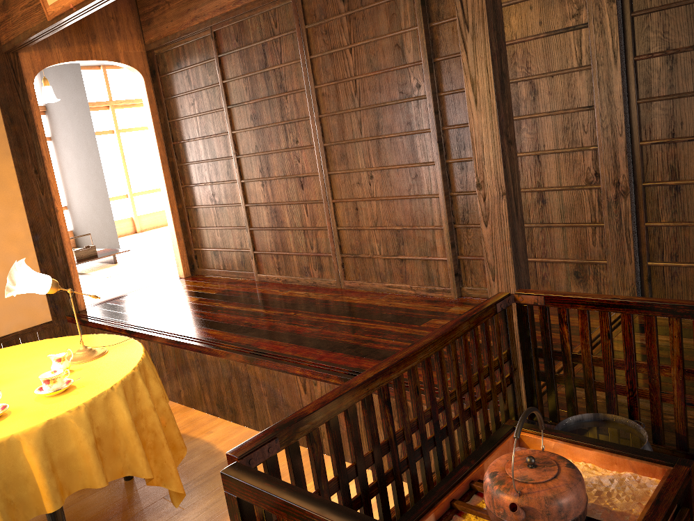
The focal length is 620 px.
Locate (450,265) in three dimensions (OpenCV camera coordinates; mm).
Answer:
(615, 30, 3687)

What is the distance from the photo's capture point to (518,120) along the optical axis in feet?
10.6

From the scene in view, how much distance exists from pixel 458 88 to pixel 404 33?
46 centimetres

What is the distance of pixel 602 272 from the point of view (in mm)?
3139

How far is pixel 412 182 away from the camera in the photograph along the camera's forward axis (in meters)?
3.74

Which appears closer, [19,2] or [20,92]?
[19,2]

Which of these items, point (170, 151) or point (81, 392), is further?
point (170, 151)

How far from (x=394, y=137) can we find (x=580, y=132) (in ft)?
3.70

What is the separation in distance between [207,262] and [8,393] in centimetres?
310

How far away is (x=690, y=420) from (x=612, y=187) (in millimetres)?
1262

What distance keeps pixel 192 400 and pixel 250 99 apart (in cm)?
219

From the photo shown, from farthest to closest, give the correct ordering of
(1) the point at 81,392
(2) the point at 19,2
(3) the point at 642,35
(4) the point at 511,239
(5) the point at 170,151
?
(5) the point at 170,151
(2) the point at 19,2
(3) the point at 642,35
(1) the point at 81,392
(4) the point at 511,239

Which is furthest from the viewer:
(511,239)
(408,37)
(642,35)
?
(408,37)

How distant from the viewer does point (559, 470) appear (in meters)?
1.21

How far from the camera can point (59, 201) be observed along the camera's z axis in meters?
4.77

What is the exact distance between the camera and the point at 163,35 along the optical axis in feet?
16.5

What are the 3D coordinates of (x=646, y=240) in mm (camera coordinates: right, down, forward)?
(1427, -95, 2938)

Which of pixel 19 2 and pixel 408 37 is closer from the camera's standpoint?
pixel 408 37

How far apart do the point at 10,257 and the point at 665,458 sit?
4517 mm

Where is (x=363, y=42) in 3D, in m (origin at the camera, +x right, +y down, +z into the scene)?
(0.10, -1.32, 3.70)

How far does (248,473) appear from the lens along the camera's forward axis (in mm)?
1133

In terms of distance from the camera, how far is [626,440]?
1.66 m

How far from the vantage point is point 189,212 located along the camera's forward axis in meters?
5.54
